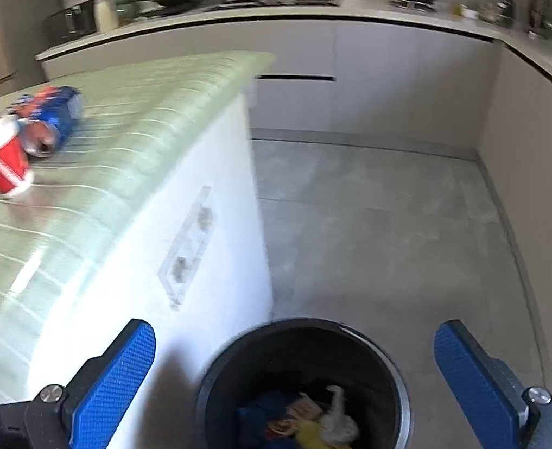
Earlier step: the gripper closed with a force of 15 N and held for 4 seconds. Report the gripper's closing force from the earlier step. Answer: 15 N
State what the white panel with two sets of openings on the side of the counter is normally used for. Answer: It looks like an electrical outlet, which is normally used for plugging in electrical devices.
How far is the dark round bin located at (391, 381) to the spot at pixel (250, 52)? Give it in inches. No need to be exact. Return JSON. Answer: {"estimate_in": 25}
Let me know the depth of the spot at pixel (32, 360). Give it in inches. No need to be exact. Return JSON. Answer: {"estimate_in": 7}
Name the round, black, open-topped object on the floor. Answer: A trash bin
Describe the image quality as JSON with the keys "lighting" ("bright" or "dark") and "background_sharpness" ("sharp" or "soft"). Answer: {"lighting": "bright", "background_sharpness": "soft"}
